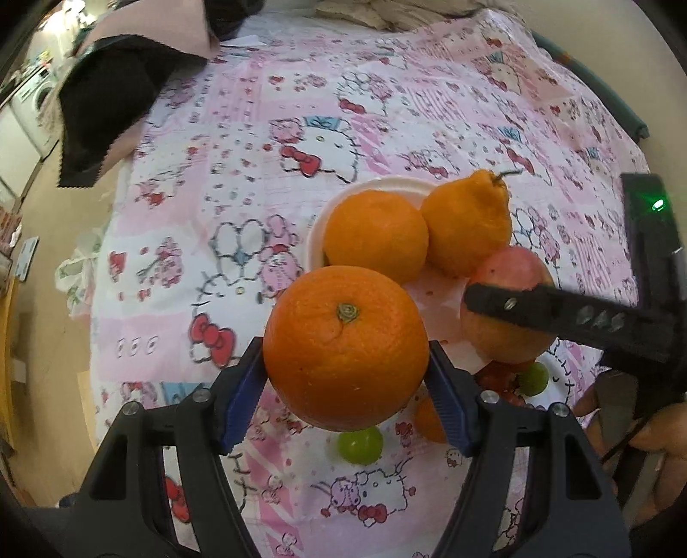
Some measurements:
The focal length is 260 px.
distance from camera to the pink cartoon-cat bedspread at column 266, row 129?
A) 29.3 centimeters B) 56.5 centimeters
A
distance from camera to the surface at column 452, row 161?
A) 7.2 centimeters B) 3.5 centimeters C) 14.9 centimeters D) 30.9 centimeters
D
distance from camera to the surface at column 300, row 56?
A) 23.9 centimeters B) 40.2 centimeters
B
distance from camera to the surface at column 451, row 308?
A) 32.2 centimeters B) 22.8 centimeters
B
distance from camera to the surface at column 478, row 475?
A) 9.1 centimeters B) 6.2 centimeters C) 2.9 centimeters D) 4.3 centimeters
D
